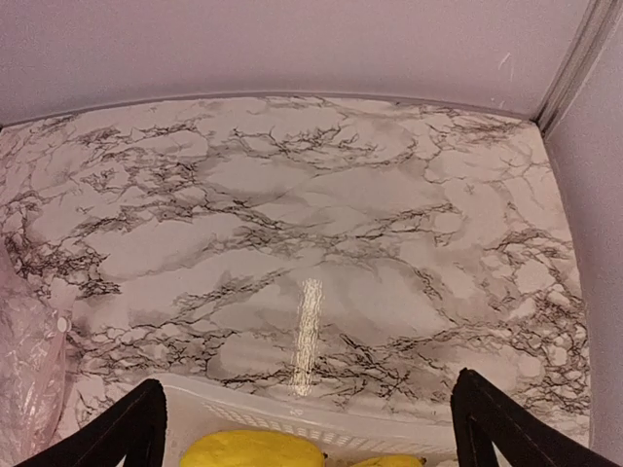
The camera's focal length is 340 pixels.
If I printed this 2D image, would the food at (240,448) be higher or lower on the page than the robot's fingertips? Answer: Lower.
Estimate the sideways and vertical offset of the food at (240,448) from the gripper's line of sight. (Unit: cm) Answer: Left: 5.1 centimetres, then down: 17.0 centimetres.
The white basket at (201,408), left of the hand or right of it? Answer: Left.
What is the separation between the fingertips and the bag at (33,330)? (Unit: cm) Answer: 43.8 centimetres.
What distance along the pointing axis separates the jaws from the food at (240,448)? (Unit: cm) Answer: 6.8 centimetres.
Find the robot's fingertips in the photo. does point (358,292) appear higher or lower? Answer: Higher.
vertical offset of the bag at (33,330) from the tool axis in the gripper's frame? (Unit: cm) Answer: Down: 17.6 centimetres.
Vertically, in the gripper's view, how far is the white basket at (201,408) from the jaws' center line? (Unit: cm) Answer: Down: 18.9 centimetres.
